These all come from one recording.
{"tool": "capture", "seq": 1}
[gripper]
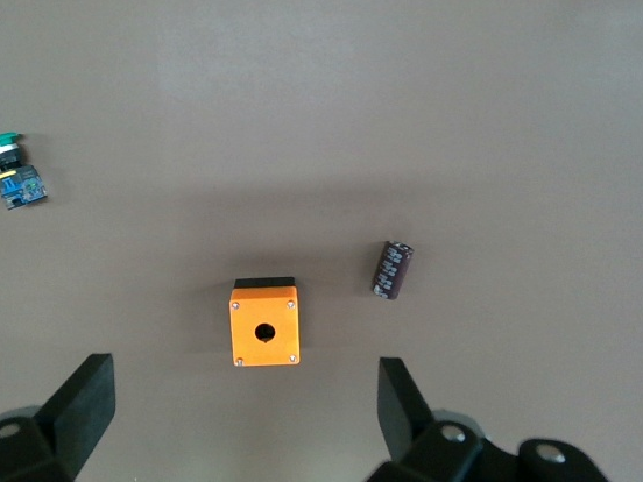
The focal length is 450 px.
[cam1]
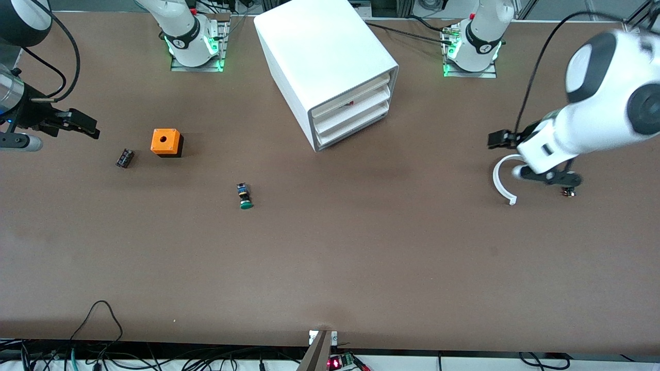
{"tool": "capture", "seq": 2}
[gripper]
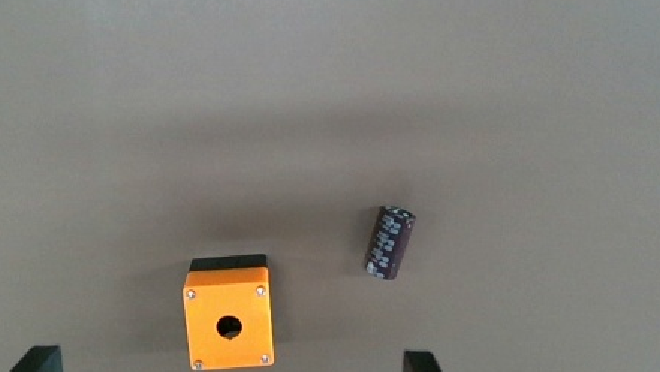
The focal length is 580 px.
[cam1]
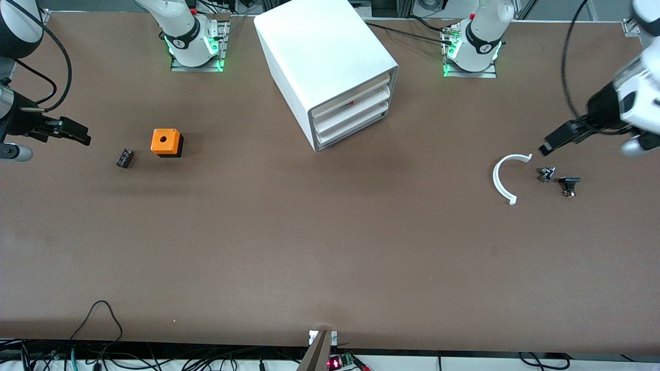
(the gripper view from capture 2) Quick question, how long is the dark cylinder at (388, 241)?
6.8 cm

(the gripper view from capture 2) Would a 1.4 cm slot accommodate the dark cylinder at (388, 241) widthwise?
no

